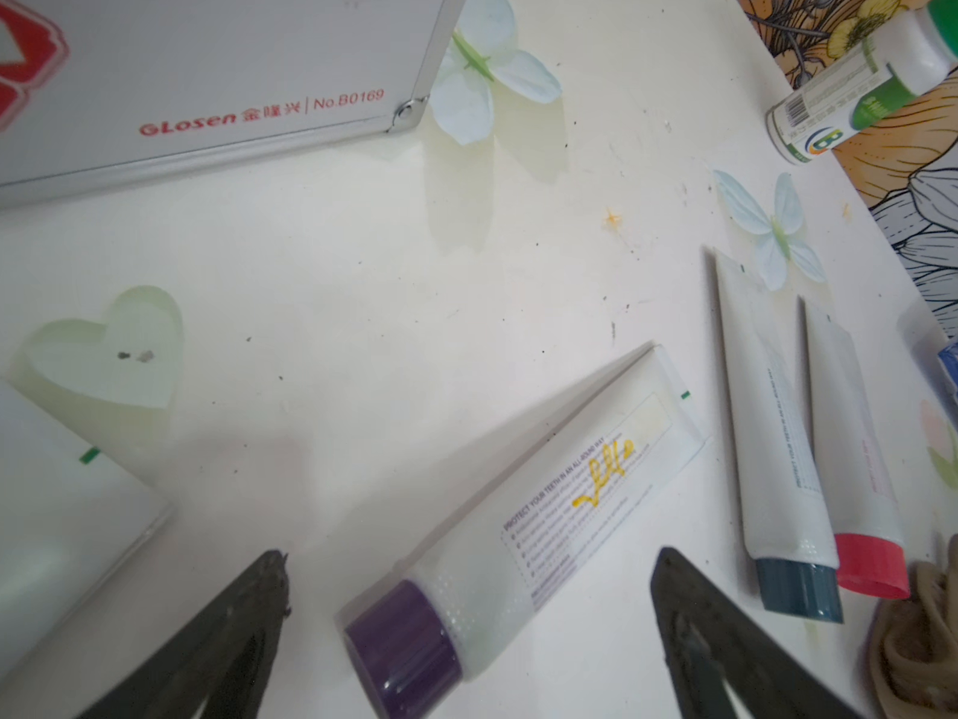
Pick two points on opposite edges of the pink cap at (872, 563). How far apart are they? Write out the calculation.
Real size ≈ 2.7 cm
Edges: (872, 536), (872, 595)
Size in the image = 595 - 536 = 59 px
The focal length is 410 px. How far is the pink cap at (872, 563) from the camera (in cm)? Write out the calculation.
Distance = focal length * real size / size in the image = 410 * 2.7 / 59 = 18.8 cm
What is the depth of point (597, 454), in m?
0.155
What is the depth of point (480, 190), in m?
0.176
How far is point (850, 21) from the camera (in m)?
0.374
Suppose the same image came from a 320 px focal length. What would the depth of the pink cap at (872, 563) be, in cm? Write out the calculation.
Distance = focal length * real size / size in the image = 320 * 2.7 / 59 = 14.6 cm
